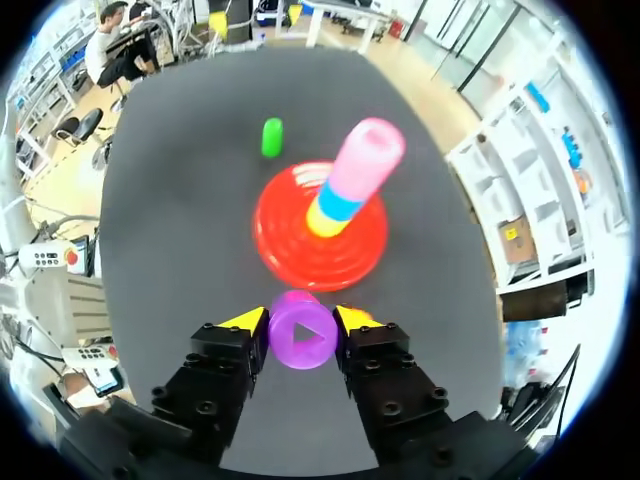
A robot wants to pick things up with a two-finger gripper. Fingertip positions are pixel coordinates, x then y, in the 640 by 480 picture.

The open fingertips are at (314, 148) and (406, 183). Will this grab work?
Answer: Yes

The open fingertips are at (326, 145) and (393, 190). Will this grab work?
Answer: Yes

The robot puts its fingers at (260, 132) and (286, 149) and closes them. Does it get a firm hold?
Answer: Yes

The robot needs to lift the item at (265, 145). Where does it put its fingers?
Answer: [[255, 141], [288, 141]]

